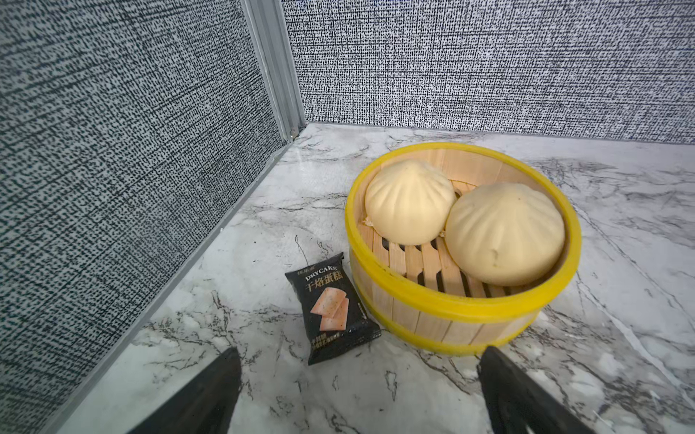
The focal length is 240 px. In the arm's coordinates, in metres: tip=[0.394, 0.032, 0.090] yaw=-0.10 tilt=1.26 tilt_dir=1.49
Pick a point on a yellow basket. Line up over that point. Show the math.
Yellow basket: pixel (447, 312)
Going straight down, the gripper lands at: (363, 412)
Error right in the picture ≈ 0.050 m
Error up in the picture ≈ 0.031 m
Picture right, in the arm's axes = (cos(yaw), sin(yaw)) = (cos(-0.10), sin(-0.10)) = (0.995, -0.100)
Picture up, in the arm's axes = (-sin(yaw), cos(yaw)) = (0.100, 0.995)
Move = error right * picture right + error up * picture up = 0.050 * (0.995, -0.100) + 0.031 * (0.100, 0.995) = (0.053, 0.026) m
Goal = tip + move = (0.394, 0.032) + (0.053, 0.026) = (0.447, 0.058) m
Distance to move = sqrt(0.053^2 + 0.026^2) = 0.059 m
Lined up already (within 0.02 m)? 0.059 >= 0.02, so no
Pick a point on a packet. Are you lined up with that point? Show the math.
Packet: pixel (338, 327)
Going straight down, the gripper lands at: (363, 412)
Error right in the picture ≈ -0.014 m
Error up in the picture ≈ 0.044 m
Picture right, in the arm's axes = (cos(yaw), sin(yaw)) = (cos(-0.10), sin(-0.10)) = (0.995, -0.100)
Picture up, in the arm's axes = (-sin(yaw), cos(yaw)) = (0.100, 0.995)
Move = error right * picture right + error up * picture up = -0.014 * (0.995, -0.100) + 0.044 * (0.100, 0.995) = (-0.010, 0.045) m
Goal = tip + move = (0.394, 0.032) + (-0.010, 0.045) = (0.384, 0.077) m
Distance to move = sqrt((-0.010)^2 + 0.045^2) = 0.046 m
Lined up (within 0.02 m)? 0.046 >= 0.02, so no
